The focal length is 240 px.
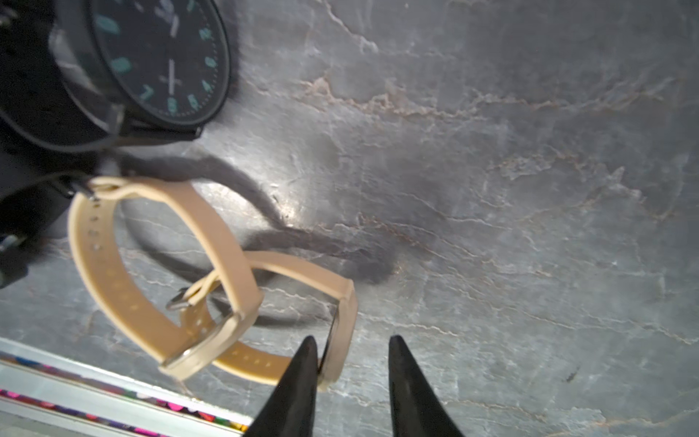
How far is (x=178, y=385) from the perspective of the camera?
137mm

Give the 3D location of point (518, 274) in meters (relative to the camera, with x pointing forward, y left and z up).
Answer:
(0.116, -0.079, -0.027)

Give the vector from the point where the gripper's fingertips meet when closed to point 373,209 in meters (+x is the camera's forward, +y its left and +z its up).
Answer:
(0.010, -0.009, 0.052)

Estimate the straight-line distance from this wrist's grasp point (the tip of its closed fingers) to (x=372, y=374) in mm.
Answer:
54

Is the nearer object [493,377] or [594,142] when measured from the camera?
[594,142]

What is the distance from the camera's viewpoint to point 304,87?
0.091 metres

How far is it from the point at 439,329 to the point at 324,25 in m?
0.135

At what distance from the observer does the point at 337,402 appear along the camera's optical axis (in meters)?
0.142

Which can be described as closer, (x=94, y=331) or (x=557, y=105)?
(x=557, y=105)

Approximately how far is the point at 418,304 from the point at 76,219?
14.4cm

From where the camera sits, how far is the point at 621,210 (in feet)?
0.348

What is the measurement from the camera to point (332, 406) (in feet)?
0.471

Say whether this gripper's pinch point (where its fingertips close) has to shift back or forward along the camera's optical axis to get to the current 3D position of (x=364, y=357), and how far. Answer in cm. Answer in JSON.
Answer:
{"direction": "forward", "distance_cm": 3.6}

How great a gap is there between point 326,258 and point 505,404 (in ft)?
0.448

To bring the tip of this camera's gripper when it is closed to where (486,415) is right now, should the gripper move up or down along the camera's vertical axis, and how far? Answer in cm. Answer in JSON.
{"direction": "down", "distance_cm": 6.3}

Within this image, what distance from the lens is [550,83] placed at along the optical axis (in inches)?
3.57

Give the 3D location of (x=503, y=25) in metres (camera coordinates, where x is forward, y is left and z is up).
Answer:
(0.085, -0.053, 0.061)

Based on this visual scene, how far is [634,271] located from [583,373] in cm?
6.1

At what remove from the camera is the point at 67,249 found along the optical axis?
111 millimetres

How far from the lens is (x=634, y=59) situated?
88 mm

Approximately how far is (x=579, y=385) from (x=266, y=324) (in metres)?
0.177

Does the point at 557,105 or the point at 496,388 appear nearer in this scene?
the point at 557,105

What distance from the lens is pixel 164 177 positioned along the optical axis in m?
0.101

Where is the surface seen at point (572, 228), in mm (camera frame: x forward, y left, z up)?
(109, -98, -7)
